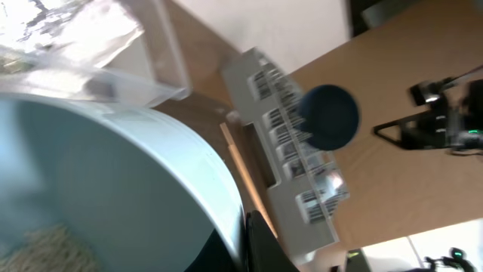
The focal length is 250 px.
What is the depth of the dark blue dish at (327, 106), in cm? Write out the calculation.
Physical size ≈ 19.6 cm
Edge pixels: (329, 85), (329, 149)
Apparent size = 149 - 85 = 64 px
Distance from the camera = focal length * physical size / apparent size = 250 * 19.6 / 64 = 76.6 cm
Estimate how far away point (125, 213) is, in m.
0.124
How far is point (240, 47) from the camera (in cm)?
81.9
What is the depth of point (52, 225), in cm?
12.1
